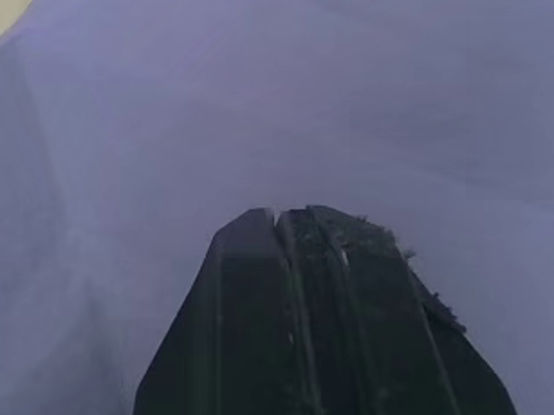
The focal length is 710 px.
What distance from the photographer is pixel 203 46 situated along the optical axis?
118 millimetres

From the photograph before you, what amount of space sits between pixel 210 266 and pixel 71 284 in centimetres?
2.8

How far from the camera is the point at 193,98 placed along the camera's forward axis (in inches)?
4.41

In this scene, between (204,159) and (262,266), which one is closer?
(262,266)

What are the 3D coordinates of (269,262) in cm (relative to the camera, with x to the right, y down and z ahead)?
(-0.1, 0.5, 7.1)

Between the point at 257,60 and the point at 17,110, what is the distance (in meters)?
0.039

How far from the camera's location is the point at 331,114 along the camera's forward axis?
0.365ft

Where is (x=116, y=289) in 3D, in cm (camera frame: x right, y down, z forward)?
(-2.1, 1.1, 9.2)

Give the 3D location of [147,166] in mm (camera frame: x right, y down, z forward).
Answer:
(-19, -6, 104)

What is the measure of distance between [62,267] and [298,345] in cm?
4.3

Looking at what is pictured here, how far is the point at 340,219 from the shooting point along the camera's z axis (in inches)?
3.20

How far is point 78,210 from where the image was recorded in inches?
3.88

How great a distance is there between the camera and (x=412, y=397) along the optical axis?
59 mm

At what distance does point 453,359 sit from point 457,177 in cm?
4.5

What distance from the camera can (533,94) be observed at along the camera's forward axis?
0.373 feet

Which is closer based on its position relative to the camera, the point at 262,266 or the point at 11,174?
the point at 262,266

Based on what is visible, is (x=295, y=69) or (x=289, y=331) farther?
(x=295, y=69)

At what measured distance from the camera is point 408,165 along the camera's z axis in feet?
0.350

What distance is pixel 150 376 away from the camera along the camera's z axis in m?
0.066

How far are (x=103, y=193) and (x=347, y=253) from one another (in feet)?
0.140

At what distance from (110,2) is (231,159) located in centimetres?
4.0
